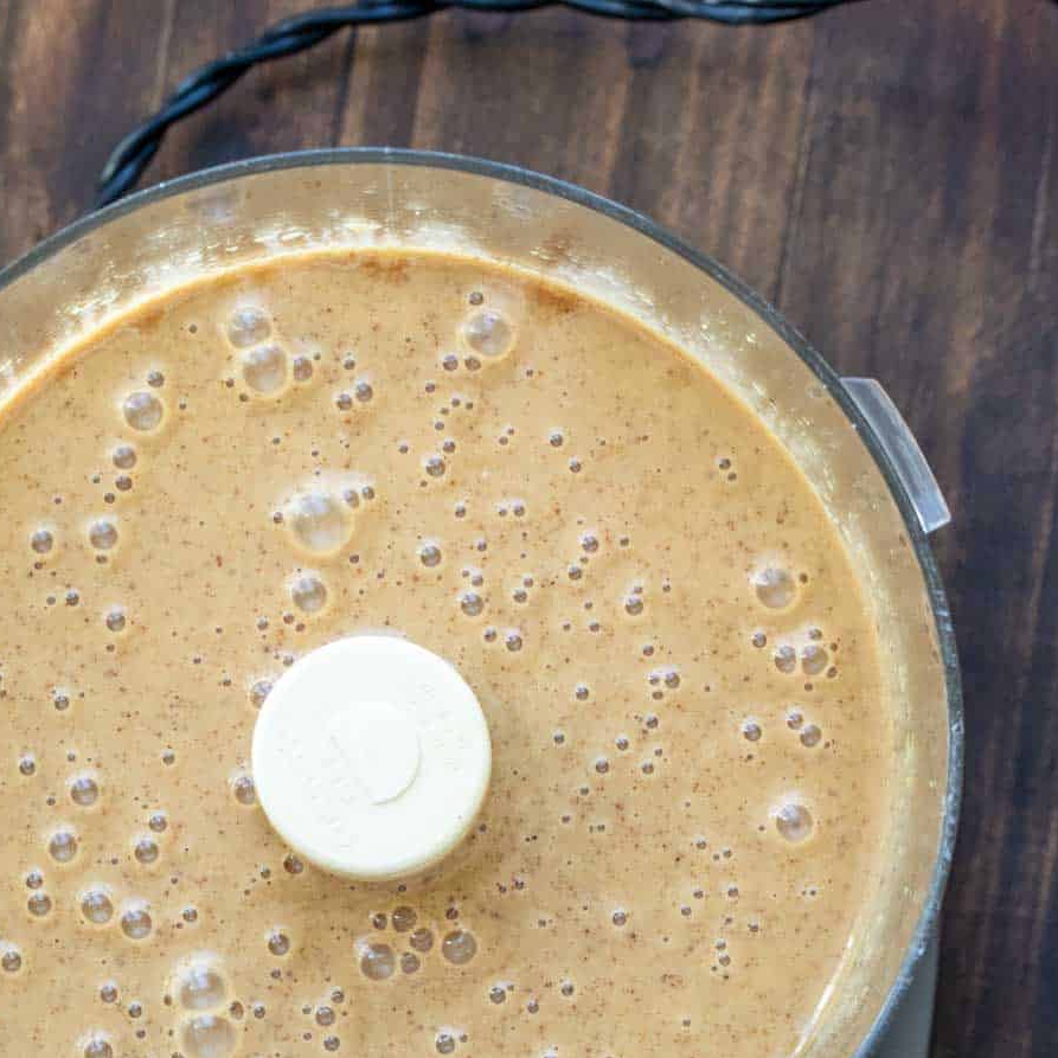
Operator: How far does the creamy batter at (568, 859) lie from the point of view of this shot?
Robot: Approximately 54.1 centimeters.
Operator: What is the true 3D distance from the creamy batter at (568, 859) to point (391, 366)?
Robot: Approximately 9.3 centimeters.
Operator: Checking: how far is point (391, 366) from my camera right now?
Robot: Approximately 54.7 centimeters.
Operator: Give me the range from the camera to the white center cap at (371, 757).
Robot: Approximately 51.3 centimeters.
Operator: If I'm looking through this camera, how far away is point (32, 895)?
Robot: Approximately 54.5 centimeters.
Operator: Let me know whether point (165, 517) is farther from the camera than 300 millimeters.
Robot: Yes.
